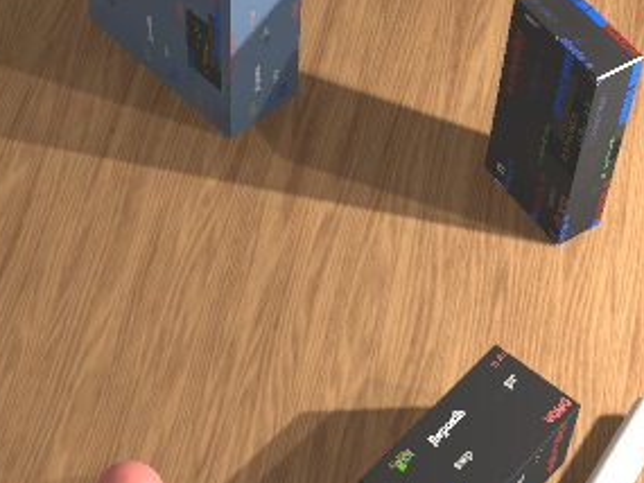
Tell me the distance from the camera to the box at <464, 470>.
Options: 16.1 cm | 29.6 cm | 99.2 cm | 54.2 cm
99.2 cm
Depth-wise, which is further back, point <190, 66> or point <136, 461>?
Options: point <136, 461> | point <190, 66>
point <190, 66>
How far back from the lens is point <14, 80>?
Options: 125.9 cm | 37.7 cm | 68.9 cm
125.9 cm
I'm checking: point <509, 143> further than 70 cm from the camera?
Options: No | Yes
Yes
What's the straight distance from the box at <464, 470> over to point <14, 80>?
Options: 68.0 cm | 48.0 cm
48.0 cm
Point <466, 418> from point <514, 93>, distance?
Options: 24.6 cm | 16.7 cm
24.6 cm
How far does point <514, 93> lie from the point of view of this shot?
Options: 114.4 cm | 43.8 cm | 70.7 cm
114.4 cm
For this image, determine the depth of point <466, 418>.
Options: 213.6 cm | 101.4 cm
101.4 cm
